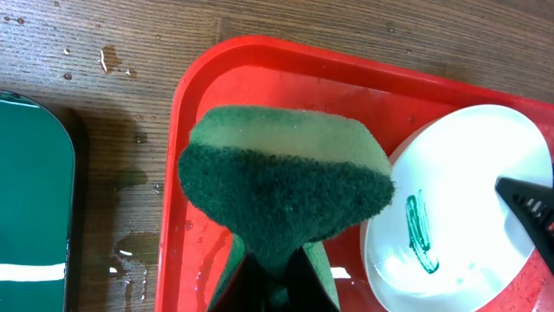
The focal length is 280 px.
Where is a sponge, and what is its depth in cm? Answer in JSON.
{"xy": [286, 168], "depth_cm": 6.8}
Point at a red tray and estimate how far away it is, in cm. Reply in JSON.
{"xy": [262, 70], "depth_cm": 17.1}
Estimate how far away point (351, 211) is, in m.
0.07
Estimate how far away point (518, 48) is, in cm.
22.7
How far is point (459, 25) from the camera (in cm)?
20.7
